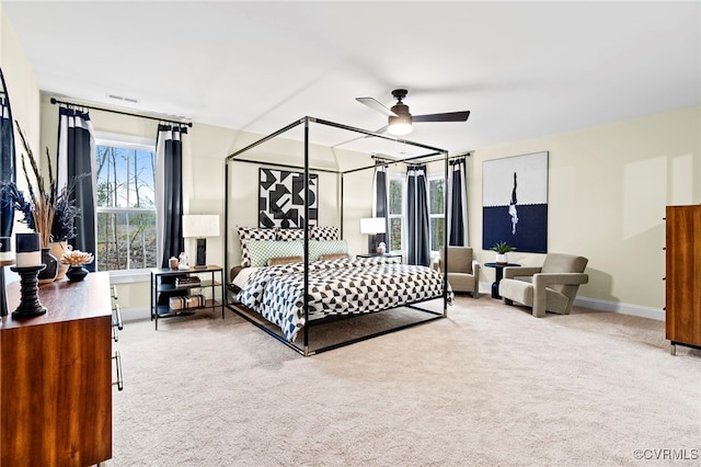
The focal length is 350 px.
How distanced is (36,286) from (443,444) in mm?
2133

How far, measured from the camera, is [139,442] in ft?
6.41

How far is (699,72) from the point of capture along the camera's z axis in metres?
3.25

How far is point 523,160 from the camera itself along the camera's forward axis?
5844 millimetres

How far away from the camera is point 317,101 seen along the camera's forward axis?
404 cm

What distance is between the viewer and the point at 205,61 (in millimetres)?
3086

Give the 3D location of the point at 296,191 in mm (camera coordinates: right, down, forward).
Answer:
(-908, -706, 5812)

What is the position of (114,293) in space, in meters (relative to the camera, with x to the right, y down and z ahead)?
(-2.12, 0.54, 3.12)

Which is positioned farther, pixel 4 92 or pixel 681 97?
pixel 681 97

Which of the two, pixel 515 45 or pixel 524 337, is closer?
pixel 515 45

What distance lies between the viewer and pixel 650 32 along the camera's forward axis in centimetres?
256

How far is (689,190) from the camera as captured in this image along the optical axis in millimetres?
4266

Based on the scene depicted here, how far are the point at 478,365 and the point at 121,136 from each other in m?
4.81

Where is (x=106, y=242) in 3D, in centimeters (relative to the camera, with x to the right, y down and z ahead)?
(-311, 12, 442)

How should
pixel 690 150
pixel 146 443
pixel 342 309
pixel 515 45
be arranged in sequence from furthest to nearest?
pixel 690 150, pixel 342 309, pixel 515 45, pixel 146 443

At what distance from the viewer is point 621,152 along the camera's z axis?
4.81 m

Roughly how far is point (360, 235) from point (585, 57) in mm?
4459

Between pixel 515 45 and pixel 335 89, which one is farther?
pixel 335 89

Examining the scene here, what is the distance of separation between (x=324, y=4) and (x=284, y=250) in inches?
126

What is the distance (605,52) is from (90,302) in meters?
4.04

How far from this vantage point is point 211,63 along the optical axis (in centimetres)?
311

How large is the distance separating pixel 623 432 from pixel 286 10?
3363 mm

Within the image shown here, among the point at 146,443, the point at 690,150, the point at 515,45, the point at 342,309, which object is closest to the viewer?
the point at 146,443
